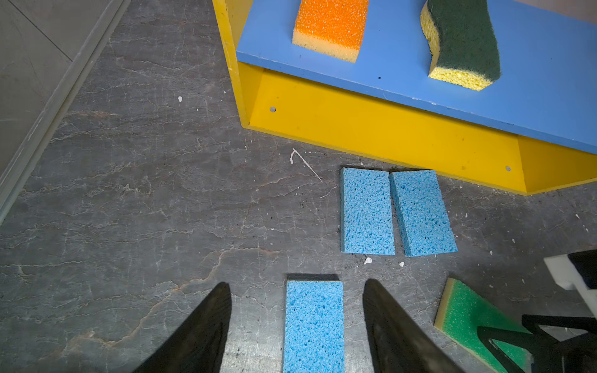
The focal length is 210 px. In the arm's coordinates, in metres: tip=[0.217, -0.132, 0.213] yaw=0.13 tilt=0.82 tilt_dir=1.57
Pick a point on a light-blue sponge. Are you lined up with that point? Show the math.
Light-blue sponge: pixel (367, 232)
Where the gripper would land if lowered straight down: (274, 272)
Gap right in the image ≈ 0.132 m
Gap up in the image ≈ 0.048 m
Image right, in the arm's axes = (cos(yaw), sin(yaw)) = (cos(0.13), sin(0.13)) = (0.992, 0.130)
Image up, in the arm's axes = (-sin(yaw), cos(yaw)) = (-0.130, 0.992)
Move = gap right · image right + gap up · image up = 0.132 · (0.992, 0.130) + 0.048 · (-0.130, 0.992) = (0.125, 0.065) m
Target = tip + move = (0.217, -0.132) + (0.125, 0.065) = (0.342, -0.067) m
Distance to move = √(0.125² + 0.065²) = 0.141 m
Lined up (within 0.02 m)? 0.141 ≥ 0.02, so no
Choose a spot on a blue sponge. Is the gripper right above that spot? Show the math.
Blue sponge: pixel (313, 339)
Where the gripper would land if lowered straight down: (274, 272)
Gap right in the image ≈ 0.049 m
Gap up in the image ≈ -0.072 m
Image right, in the arm's axes = (cos(yaw), sin(yaw)) = (cos(0.13), sin(0.13)) = (0.992, 0.130)
Image up, in the arm's axes = (-sin(yaw), cos(yaw)) = (-0.130, 0.992)
Move = gap right · image right + gap up · image up = 0.049 · (0.992, 0.130) + (-0.072) · (-0.130, 0.992) = (0.058, -0.065) m
Target = tip + move = (0.217, -0.132) + (0.058, -0.065) = (0.275, -0.197) m
Distance to move = √(0.058² + (-0.065)²) = 0.087 m
Lined up (within 0.02 m)? 0.087 ≥ 0.02, so no
